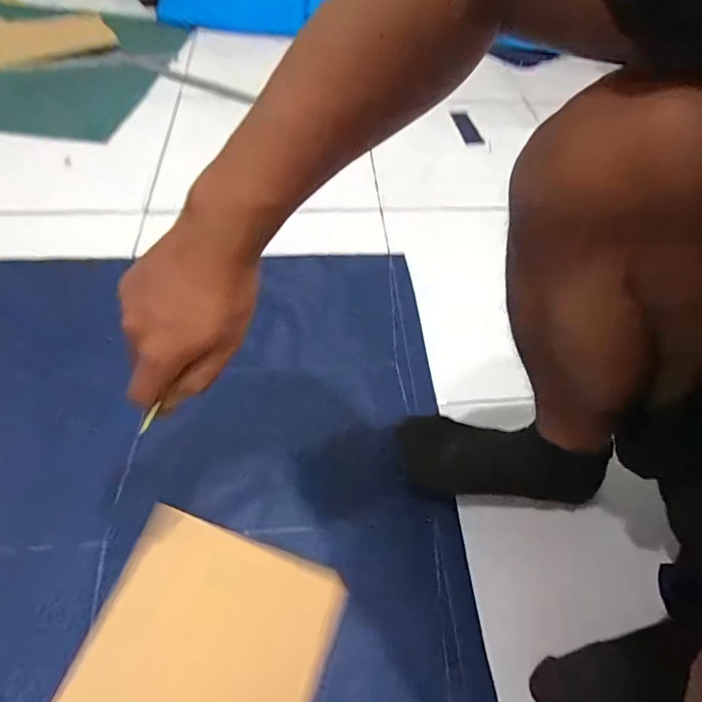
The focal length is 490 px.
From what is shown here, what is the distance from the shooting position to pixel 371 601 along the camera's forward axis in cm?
49.2

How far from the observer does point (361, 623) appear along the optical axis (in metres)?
0.484

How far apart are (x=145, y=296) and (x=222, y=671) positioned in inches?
15.51

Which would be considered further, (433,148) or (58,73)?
(58,73)

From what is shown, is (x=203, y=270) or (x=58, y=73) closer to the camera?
(x=203, y=270)

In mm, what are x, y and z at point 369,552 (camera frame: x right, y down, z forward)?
(21, 208, 517)

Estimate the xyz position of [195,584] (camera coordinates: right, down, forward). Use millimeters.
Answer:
(-158, 238, 523)

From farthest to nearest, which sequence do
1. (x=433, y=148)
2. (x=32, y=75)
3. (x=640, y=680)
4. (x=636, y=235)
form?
(x=32, y=75), (x=433, y=148), (x=640, y=680), (x=636, y=235)

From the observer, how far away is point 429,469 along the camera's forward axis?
556 millimetres

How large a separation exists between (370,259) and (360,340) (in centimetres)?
16.0

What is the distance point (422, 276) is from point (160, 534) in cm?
68.6

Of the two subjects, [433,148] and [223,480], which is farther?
[433,148]

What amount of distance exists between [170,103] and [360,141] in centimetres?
103.7

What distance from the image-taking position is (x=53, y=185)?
100.6 centimetres

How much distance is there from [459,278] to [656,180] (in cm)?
79.7

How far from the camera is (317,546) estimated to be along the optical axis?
1.719 feet

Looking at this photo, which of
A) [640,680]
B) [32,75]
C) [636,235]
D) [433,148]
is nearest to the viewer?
[636,235]

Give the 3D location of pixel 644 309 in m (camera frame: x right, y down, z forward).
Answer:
(0.167, -0.024, 0.266)

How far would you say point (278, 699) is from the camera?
1.608 ft

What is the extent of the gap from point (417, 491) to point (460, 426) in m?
0.091

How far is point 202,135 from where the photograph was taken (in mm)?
1052

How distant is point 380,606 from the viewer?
49.1 centimetres

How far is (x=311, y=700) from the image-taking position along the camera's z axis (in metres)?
0.454
